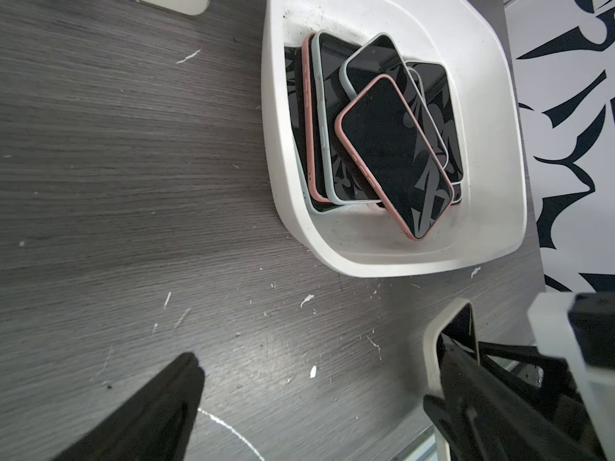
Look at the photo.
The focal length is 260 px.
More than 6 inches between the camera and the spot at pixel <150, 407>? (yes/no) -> no
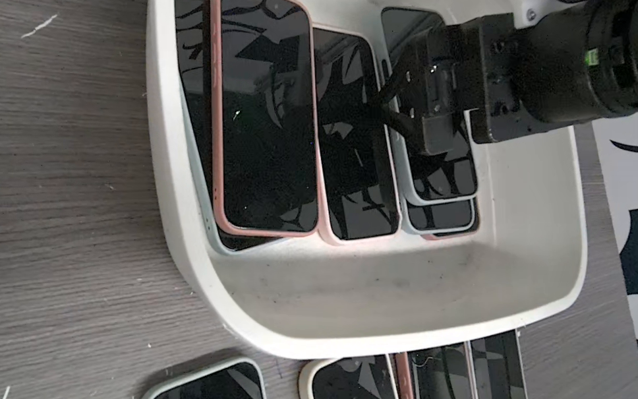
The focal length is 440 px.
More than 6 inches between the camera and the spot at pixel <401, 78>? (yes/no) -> yes
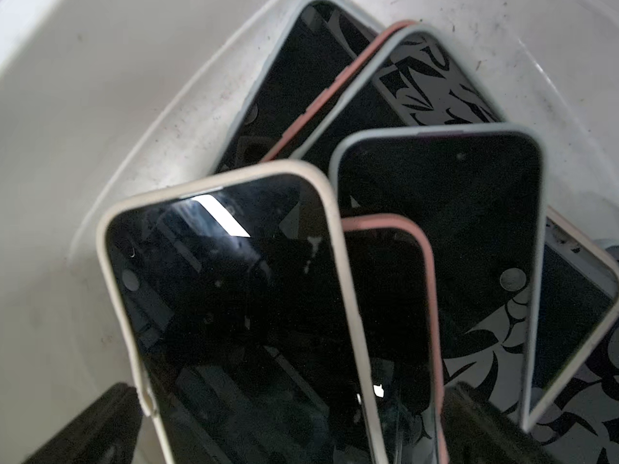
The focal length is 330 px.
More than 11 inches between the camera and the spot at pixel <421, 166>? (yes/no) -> no
